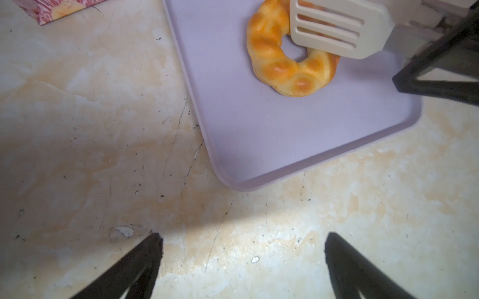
Prompt: How far sideways, vertically and forward or back is the lilac tray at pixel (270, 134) from the tool tip? Roughly is fine.
Response: right: 1 inch, up: 1 inch, forward: 4 inches

Prompt: tool tip to the doughnut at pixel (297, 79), in tool frame
Roughly is fine.
Response: right: 2 inches, up: 3 inches, forward: 5 inches

